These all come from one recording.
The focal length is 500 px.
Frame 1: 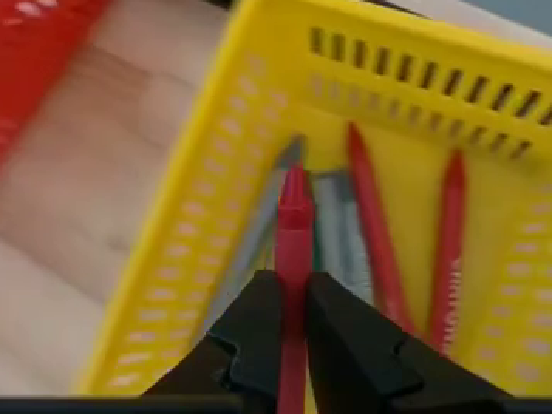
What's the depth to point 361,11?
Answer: roughly 5.6 in
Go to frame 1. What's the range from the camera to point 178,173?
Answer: roughly 5.6 in
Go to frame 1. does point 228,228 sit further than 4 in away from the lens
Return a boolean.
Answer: true
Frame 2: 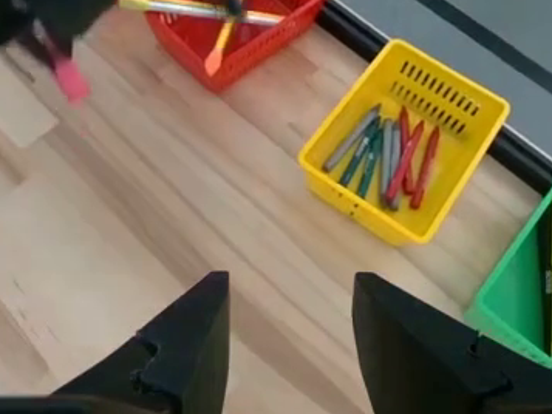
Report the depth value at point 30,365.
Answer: roughly 13.9 in
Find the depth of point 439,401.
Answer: roughly 2.8 in
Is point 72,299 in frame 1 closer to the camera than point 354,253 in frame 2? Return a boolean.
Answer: true
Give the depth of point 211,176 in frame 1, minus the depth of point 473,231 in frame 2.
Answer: -10.8 in
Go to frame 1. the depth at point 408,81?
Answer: roughly 6.3 in
